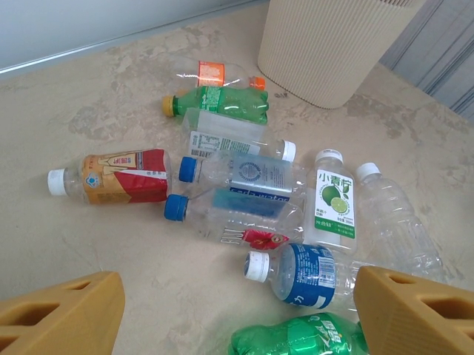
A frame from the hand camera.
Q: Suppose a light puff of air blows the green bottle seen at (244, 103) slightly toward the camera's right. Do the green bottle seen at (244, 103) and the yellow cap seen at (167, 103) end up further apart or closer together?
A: further apart
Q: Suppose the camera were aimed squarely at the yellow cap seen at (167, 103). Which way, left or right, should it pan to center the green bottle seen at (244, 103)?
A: right
